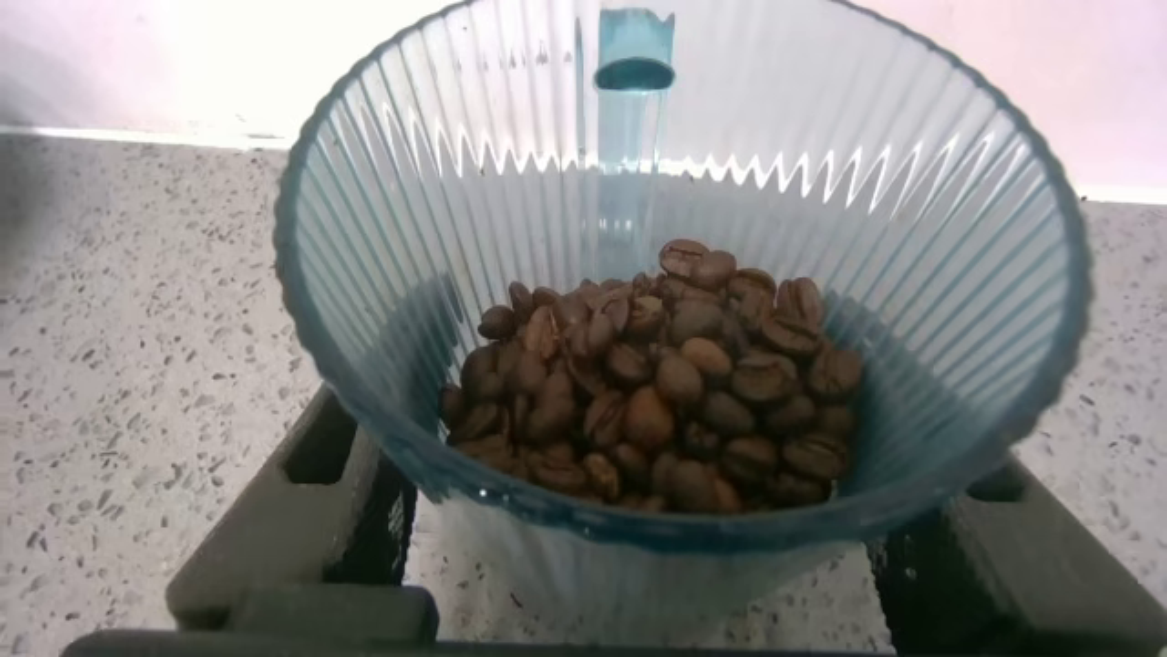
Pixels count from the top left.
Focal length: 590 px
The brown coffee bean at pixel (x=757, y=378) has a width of 0.012 meters.
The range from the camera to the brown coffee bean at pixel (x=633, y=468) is 0.104 meters.
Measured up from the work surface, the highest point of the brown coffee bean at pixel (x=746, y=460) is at 0.052 meters.
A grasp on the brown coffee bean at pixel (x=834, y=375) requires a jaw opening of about 0.010 meters.
